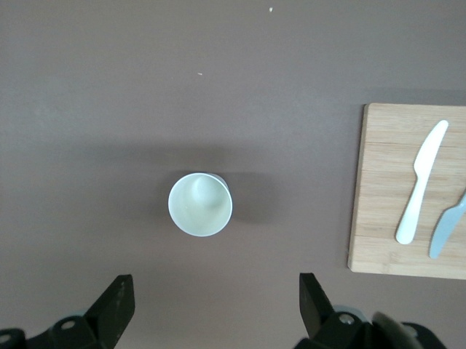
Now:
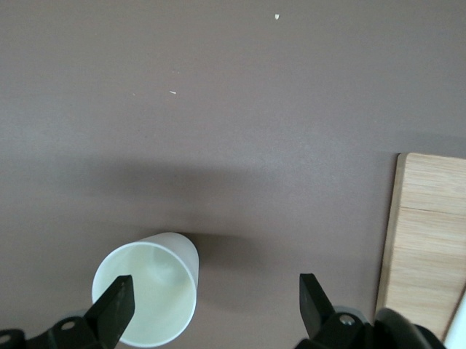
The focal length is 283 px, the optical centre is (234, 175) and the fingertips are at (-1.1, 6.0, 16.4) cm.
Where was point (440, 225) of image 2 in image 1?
[394, 152]
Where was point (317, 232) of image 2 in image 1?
[309, 165]
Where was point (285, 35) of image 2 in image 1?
[277, 23]
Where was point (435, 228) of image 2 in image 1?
[390, 155]
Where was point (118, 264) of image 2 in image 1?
[178, 195]
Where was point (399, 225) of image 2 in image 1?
[365, 154]
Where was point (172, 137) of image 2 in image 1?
[202, 106]
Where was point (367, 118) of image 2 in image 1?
[341, 80]
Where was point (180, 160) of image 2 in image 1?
[209, 123]
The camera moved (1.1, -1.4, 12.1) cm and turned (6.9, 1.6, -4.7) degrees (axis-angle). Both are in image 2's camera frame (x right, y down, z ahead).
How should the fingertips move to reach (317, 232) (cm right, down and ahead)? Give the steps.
In image 1: (309, 165)
Lens distortion: small
Without the rotation = (309, 165) rotated by (-6.9, -1.6, 4.7) degrees = (300, 205)
Parallax in y = 205 - 232 = -27 px
Pixels from centre = 205 - 175 = 30 px
Depth = (focal length · move down - pixels from centre · move ahead) / parallax = (283 · (-1.4) - 30 · 12.1) / (-27) = (-396.2 - 363) / (-27) = -759.2 / (-27) = 28.1 cm
Right of the camera = (x - centre x) · depth / focal length = (317 - 234) · 28.1 / 283 = 8.2 cm
Down from the camera = (y - centre y) · depth / focal length = (232 - 175) · 28.1 / 283 = 5.7 cm
From the fingertips = (right, down, depth) - fingertips = (8.2, 5.7, 28.1) - (-1.1, 6.0, 16.4) = (9.3, -0.3, 11.7) cm
Is that point where the fingertips would close? no
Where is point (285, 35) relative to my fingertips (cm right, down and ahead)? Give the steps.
In image 1: (277, 23)
Lens distortion: small
Without the rotation = (277, 23) rotated by (-6.9, -1.6, 4.7) degrees = (277, 68)
Parallax in y = 68 - 35 = 33 px
Pixels from centre = 68 - 175 = -107 px
Depth = (focal length · move down - pixels from centre · move ahead) / parallax = (283 · (-1.4) - (-107) · 12.1) / 33 = (-396.2 - (-1294.7)) / 33 = 898.5 / 33 = 27.2 cm
Right of the camera ≈ 4.9 cm
Down from the camera ≈ -13.7 cm
From the fingertips = (right, down, depth) - fingertips = (4.9, -13.7, 27.2) - (-1.1, 6.0, 16.4) = (6.0, -19.7, 10.8) cm
Is that point where the fingertips would close? no
